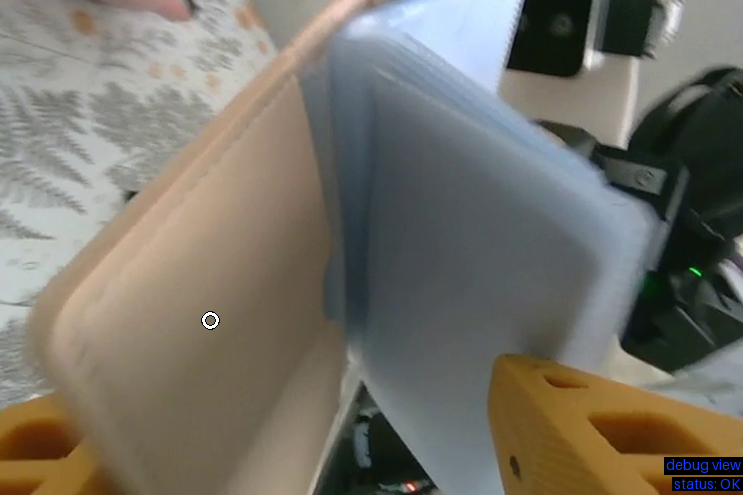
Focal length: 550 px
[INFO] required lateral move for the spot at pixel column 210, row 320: left
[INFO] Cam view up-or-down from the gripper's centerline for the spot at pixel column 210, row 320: up
